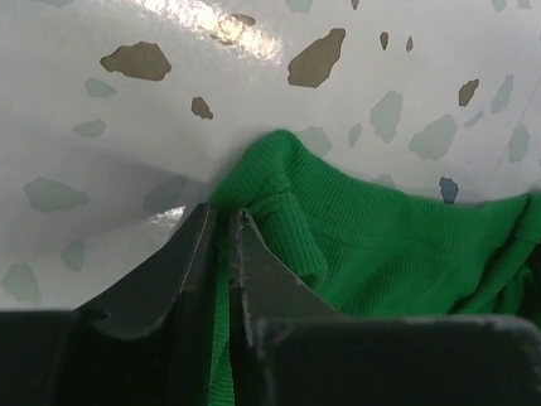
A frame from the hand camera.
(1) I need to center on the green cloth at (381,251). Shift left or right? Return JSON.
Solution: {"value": "right"}
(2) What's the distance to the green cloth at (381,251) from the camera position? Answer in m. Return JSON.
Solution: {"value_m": 0.196}
